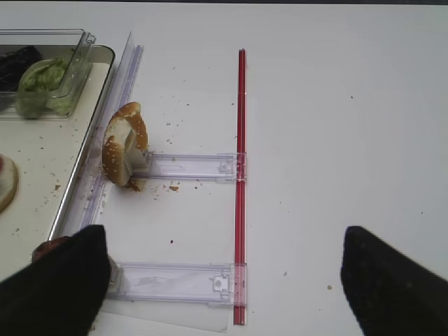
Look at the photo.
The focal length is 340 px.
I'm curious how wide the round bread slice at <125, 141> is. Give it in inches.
Best guess: 1.8 inches.

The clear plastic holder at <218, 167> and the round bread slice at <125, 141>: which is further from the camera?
Farther: the clear plastic holder

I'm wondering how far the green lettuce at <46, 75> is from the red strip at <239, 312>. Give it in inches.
Close to 15.6 inches.

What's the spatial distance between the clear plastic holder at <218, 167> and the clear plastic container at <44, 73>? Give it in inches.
11.1 inches or so.

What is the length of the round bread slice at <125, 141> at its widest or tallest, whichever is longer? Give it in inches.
3.4 inches or so.

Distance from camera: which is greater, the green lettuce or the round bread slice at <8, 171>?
The green lettuce, I'd say.

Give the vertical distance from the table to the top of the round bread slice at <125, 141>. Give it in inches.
It reaches 3.2 inches.

